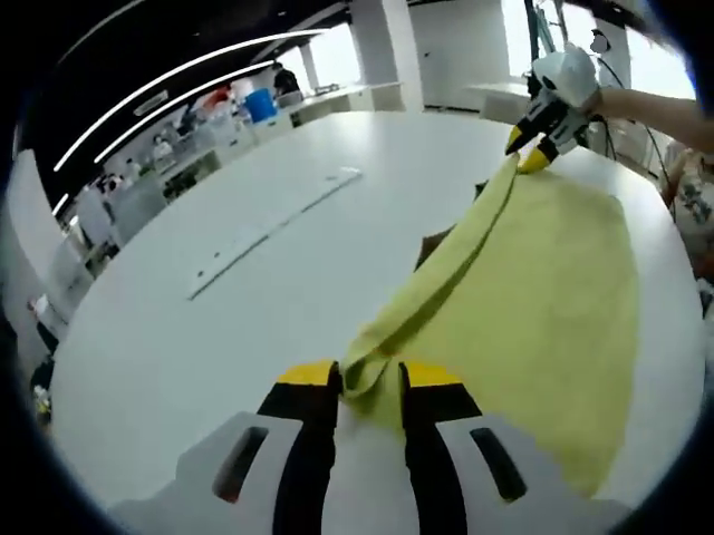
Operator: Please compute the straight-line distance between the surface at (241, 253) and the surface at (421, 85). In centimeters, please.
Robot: 481.2 centimeters
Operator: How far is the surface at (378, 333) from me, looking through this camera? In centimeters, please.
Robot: 13.2 centimeters
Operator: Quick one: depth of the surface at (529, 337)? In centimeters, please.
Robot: 12.1 centimeters
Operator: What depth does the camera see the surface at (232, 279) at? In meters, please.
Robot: 0.226 meters
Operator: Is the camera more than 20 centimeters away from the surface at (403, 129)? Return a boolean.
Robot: true
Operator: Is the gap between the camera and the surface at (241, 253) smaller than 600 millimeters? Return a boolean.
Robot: true
